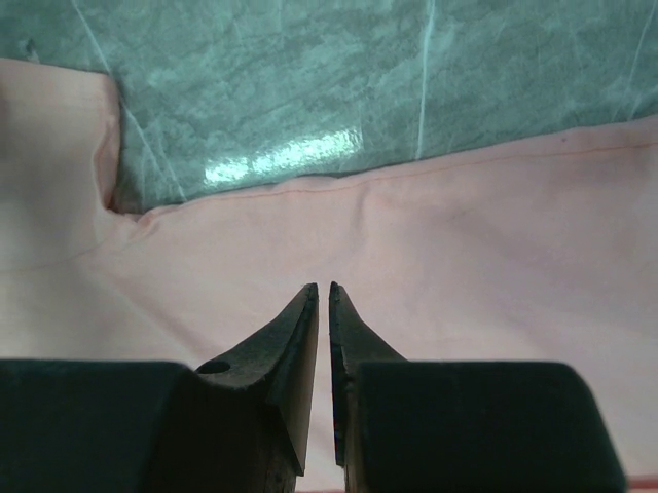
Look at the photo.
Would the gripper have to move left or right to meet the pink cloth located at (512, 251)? right
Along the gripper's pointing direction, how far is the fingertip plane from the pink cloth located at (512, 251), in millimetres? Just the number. 57
